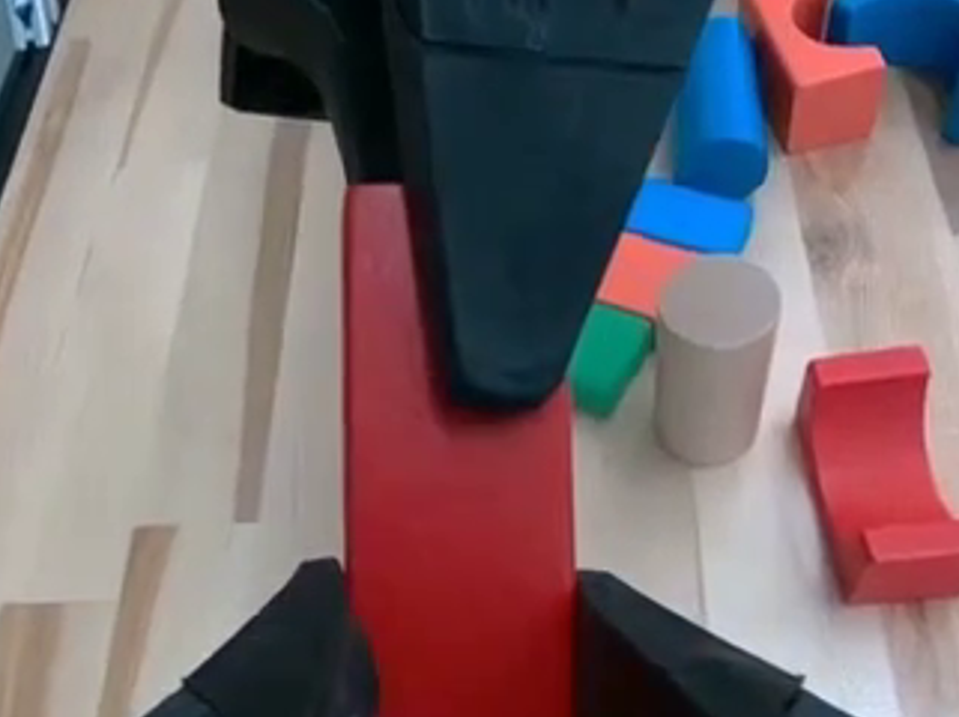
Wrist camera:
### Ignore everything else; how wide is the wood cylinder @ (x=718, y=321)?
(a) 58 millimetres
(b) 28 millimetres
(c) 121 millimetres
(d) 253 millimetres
(b) 28 millimetres

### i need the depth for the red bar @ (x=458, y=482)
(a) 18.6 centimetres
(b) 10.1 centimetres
(b) 10.1 centimetres

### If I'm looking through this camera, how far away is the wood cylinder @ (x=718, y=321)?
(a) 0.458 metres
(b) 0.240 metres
(b) 0.240 metres

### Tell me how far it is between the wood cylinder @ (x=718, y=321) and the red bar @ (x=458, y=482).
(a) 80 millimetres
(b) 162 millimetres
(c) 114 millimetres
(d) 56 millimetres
(b) 162 millimetres

